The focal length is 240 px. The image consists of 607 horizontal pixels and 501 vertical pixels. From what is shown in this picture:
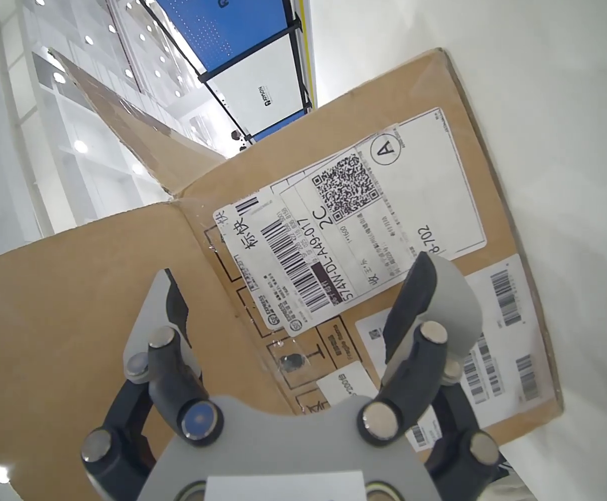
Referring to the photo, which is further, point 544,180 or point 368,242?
point 368,242

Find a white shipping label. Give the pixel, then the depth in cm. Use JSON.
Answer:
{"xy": [368, 206], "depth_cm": 13.2}

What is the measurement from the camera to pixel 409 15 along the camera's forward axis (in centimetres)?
11.3

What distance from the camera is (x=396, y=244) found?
135 millimetres

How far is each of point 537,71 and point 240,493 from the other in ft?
0.474

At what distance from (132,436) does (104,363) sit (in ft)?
0.161

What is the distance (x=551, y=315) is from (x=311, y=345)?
134 mm

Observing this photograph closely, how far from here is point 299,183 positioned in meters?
0.134

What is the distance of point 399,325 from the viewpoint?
9.4 centimetres

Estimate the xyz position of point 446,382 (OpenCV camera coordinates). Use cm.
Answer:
(4.6, 4.3, 7.8)

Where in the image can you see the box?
(112, 301)

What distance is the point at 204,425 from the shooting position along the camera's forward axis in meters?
0.055

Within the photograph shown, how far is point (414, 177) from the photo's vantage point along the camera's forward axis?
0.126m

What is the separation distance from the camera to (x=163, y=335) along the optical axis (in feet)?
0.267

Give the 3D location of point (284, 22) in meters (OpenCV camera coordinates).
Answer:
(-0.185, -2.172, 2.133)

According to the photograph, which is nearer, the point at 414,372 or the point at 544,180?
the point at 414,372

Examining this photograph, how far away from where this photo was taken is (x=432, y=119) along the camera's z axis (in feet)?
0.387

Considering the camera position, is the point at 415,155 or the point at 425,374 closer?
the point at 425,374

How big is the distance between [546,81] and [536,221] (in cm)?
6.2
